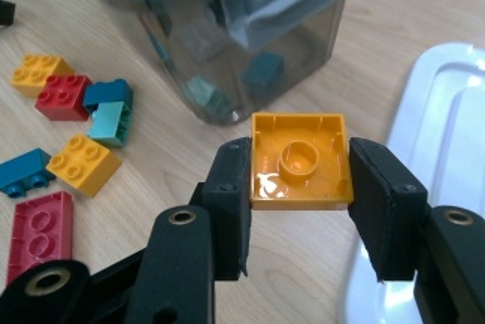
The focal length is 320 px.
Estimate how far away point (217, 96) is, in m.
0.201
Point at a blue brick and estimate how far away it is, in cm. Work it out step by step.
Location: (20, 173)
Edges: (16, 157), (29, 188)
Size in pixels = √((29 - 16)² + (188 - 157)²) = 34 px
Actual size ≈ 2.4 cm
Depth = focal length × actual size / size in pixels = 320 × 2.4 / 34 = 22.6 cm
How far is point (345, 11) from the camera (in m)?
0.295
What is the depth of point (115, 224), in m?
0.211
